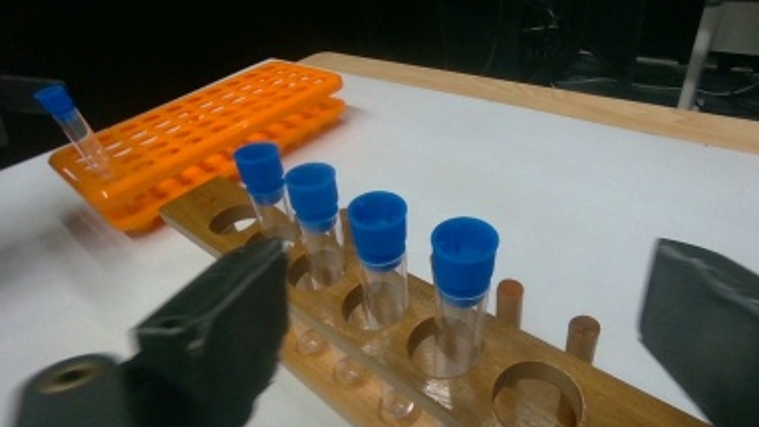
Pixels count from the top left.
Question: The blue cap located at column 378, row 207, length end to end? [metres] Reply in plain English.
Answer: around 0.022 m

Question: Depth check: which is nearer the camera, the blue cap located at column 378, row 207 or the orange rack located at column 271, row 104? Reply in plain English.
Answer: The blue cap is nearer the lens.

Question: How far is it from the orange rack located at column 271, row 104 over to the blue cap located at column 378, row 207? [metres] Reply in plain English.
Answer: roughly 0.324 m

